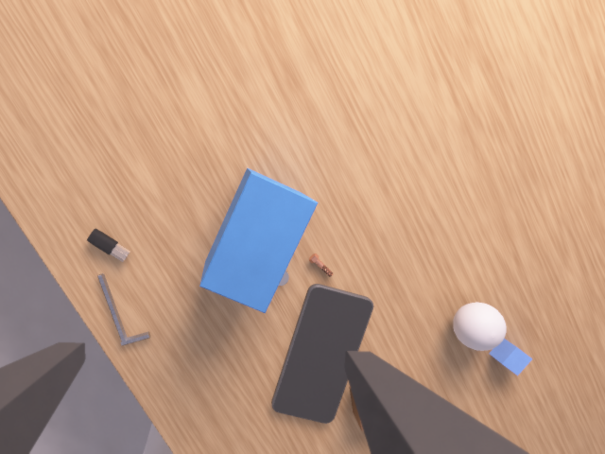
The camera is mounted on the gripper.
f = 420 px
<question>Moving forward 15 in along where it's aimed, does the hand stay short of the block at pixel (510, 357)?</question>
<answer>no</answer>
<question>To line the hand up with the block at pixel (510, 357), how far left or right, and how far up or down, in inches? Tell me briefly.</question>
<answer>The move is 11.3 in right and 6.1 in down.</answer>
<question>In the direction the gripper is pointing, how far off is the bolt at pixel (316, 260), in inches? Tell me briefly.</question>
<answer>Approx. 11.6 in.</answer>
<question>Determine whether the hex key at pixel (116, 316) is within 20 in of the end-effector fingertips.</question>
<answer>yes</answer>
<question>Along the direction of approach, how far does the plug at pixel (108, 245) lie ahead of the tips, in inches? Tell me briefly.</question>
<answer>The plug at pixel (108, 245): 11.1 in.</answer>
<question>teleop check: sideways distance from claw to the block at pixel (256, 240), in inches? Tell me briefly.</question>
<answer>Roughly 0.6 in right.</answer>
